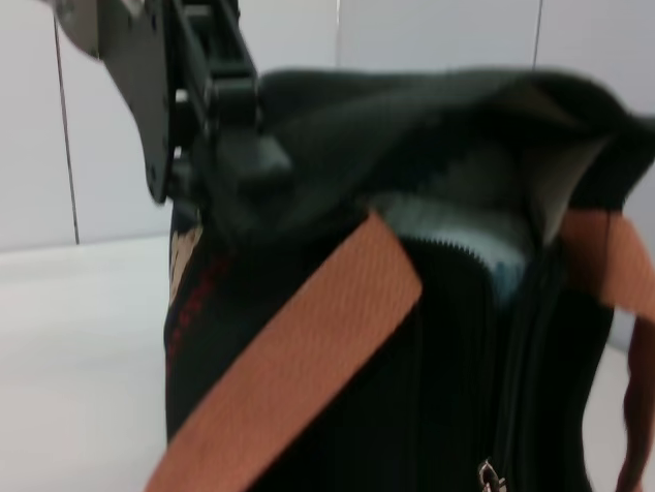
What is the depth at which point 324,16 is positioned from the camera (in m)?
0.93

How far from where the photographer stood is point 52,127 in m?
0.80

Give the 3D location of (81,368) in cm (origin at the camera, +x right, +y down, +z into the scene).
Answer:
(-20.8, 10.4, 53.6)

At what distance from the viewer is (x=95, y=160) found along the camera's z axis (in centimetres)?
83.6

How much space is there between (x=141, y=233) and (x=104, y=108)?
17.8 centimetres

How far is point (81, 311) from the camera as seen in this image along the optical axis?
2.121 feet

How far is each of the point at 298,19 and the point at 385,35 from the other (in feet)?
0.45

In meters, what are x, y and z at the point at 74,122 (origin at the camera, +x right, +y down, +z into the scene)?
(-0.323, -0.158, 0.810)

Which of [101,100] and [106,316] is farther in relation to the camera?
[101,100]

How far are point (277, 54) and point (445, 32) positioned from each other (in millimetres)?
264

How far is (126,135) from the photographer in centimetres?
84.5

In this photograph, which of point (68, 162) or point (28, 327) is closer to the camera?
point (28, 327)

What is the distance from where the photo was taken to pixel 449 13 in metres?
0.75

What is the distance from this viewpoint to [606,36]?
580mm

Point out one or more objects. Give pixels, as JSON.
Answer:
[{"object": "zipper", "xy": [491, 477]}]

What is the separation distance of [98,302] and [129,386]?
0.623 ft

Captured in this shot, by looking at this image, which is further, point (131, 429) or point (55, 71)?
point (55, 71)

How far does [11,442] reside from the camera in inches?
17.15
